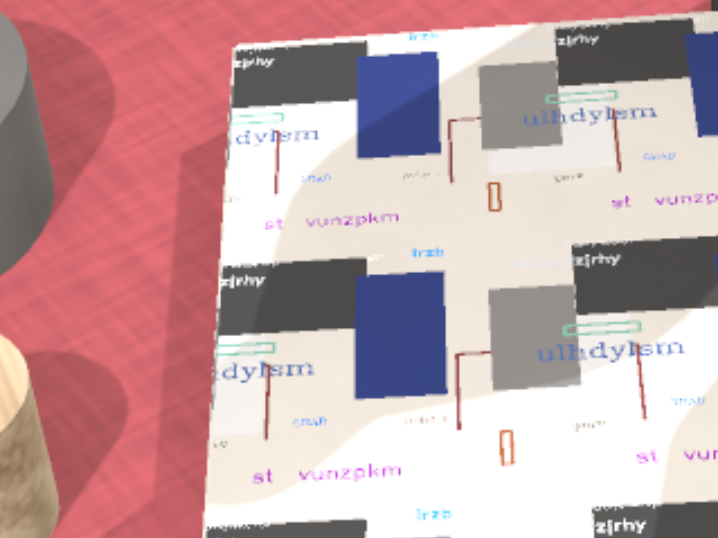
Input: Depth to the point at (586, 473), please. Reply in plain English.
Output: Maybe 65.2cm.
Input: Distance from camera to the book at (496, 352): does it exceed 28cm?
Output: Yes.
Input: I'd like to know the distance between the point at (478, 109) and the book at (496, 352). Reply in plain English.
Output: 10.0cm
